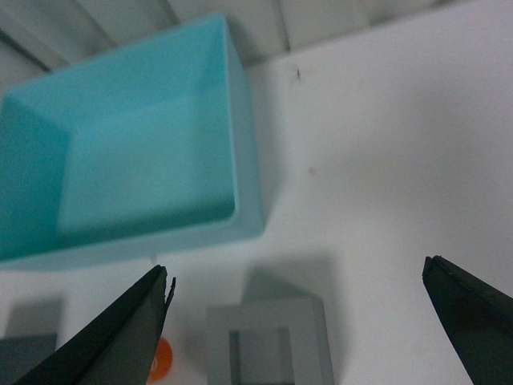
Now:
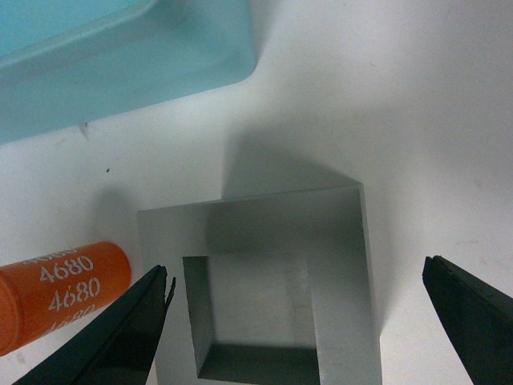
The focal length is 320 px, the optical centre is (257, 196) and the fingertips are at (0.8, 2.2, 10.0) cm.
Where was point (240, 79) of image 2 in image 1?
[255, 237]
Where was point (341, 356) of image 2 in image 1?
[307, 380]
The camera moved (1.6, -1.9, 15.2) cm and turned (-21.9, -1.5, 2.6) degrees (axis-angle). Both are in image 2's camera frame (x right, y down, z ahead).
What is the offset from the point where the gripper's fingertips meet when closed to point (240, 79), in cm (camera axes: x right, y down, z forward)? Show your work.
Match in image 1: (255, 237)
Lens distortion: small
Without the rotation = (255, 237) rotated by (21.9, 1.5, -2.6) degrees = (263, 113)
Parallax in y = 113 - 79 = 34 px
Pixels from centre = 113 - 196 = -83 px
Depth = (focal length * move down - pixels from centre * move ahead) / parallax = (320 * (-1.9) - (-83) * 15.2) / 34 = (-608 - (-1261.6)) / 34 = 653.6 / 34 = 19.2 cm
Right of the camera = (x - centre x) * depth / focal length = (240 - 257) * 19.2 / 320 = -1.0 cm
Down from the camera = (y - centre y) * depth / focal length = (79 - 196) * 19.2 / 320 = -7.0 cm
From the fingertips = (right, down, depth) - fingertips = (-1.0, -7.0, 19.2) - (0.8, 2.2, 10.0) = (-1.8, -9.2, 9.2) cm
Between the fingers? no
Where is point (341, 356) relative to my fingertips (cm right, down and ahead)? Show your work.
Match in image 1: (307, 380)
Lens distortion: small
Without the rotation = (307, 380) rotated by (21.9, 1.5, -2.6) degrees = (314, 239)
Parallax in y = 239 - 356 = -117 px
Pixels from centre = 239 - 196 = 43 px
Depth = (focal length * move down - pixels from centre * move ahead) / parallax = (320 * (-1.9) - 43 * 15.2) / (-117) = (-608 - 653.6) / (-117) = -1261.6 / (-117) = 10.8 cm
Right of the camera = (x - centre x) * depth / focal length = (341 - 257) * 10.8 / 320 = 2.8 cm
Down from the camera = (y - centre y) * depth / focal length = (356 - 196) * 10.8 / 320 = 5.4 cm
From the fingertips = (right, down, depth) - fingertips = (2.8, 5.4, 10.8) - (0.8, 2.2, 10.0) = (2.0, 3.2, 0.8) cm
Between the fingers? no
